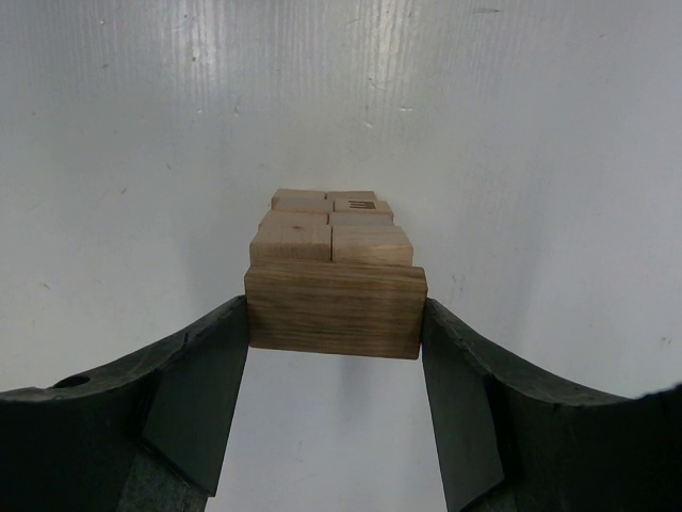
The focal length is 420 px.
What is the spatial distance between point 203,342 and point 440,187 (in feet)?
0.652

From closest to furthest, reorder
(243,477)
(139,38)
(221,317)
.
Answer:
(221,317) < (139,38) < (243,477)

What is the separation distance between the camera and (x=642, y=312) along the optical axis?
0.298 m

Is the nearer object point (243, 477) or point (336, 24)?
point (336, 24)

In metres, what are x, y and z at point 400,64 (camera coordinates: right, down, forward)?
(0.029, -0.110, 0.242)

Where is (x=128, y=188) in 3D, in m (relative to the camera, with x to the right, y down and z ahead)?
(-0.138, -0.041, 0.259)

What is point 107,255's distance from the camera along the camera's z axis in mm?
273

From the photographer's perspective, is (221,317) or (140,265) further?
(140,265)

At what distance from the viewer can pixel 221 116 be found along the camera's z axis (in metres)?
0.248

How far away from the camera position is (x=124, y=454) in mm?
68

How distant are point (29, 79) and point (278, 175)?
0.495 ft

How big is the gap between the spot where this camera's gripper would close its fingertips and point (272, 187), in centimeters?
13.5

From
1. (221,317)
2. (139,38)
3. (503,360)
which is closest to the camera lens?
(503,360)

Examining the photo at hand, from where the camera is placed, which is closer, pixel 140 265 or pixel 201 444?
pixel 201 444

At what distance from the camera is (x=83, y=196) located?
0.854ft

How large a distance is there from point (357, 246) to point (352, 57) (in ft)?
0.468

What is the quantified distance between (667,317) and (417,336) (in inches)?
10.24

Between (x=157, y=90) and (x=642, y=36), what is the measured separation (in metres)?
0.284

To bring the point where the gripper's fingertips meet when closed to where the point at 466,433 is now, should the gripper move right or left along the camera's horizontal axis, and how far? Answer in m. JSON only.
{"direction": "right", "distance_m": 0.030}

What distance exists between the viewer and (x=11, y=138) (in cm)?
24.8

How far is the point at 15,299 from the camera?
0.921 feet

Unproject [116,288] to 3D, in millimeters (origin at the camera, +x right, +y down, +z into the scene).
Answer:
(-157, 23, 280)

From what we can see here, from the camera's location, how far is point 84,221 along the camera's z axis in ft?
0.869

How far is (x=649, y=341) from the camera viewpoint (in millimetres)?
306

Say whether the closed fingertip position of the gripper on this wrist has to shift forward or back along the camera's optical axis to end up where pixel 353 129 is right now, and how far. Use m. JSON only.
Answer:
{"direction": "forward", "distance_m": 0.103}

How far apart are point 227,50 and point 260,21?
2.5 centimetres

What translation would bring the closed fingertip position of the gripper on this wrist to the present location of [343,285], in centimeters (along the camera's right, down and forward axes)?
(0.3, -0.8, -1.3)
